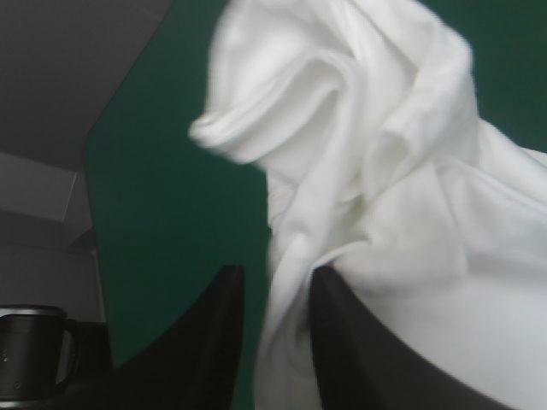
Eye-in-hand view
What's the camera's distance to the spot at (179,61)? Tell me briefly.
The depth is 50.4 cm.
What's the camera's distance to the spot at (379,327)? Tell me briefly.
The depth is 8.7 cm.
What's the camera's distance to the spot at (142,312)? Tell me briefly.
The depth is 41.7 cm.
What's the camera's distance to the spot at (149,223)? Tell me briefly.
The depth is 45.2 cm.
